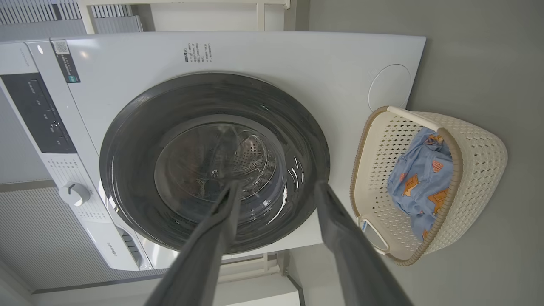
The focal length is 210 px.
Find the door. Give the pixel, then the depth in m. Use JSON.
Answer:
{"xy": [140, 128], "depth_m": 0.338}

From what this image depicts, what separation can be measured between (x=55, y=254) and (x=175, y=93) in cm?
210.4

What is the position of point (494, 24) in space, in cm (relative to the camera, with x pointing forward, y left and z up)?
(29.6, -34.4, 19.6)

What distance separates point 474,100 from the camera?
0.34 metres

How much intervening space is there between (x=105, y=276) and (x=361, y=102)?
2.36 meters

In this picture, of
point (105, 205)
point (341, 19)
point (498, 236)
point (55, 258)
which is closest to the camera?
point (498, 236)

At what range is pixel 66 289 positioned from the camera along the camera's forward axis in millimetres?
1742

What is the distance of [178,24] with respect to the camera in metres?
0.98

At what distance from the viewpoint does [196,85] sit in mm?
331

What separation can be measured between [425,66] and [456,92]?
8.9 cm

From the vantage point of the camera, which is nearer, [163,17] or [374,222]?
[374,222]

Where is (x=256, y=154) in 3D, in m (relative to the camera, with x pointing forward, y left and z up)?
(0.500, 0.032, -0.004)

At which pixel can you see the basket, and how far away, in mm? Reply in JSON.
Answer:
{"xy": [480, 149], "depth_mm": 282}

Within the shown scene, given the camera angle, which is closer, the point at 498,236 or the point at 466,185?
the point at 466,185

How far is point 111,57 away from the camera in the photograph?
316 millimetres

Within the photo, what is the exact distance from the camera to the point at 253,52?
0.35 m

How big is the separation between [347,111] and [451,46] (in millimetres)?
213

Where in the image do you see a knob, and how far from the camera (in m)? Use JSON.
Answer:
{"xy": [74, 193], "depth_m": 0.408}

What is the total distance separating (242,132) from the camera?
0.46 metres

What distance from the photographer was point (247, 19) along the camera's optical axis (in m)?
1.02
